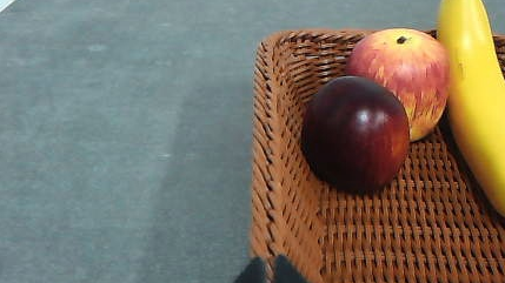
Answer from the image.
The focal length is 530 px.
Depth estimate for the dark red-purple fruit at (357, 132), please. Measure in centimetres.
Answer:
about 29.7 cm
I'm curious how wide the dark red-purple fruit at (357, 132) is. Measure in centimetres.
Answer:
about 6.4 cm
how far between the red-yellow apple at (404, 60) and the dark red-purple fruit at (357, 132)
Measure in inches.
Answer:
about 2.9 in
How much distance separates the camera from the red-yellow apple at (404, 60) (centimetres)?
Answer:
about 34.0 cm
